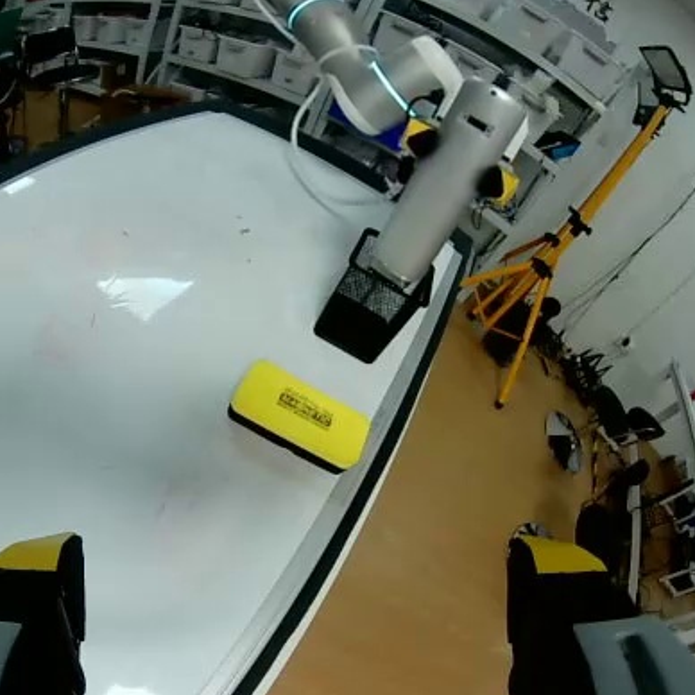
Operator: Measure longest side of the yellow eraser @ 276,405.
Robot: 0.110 m.
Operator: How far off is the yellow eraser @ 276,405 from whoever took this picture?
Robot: 0.291 m.
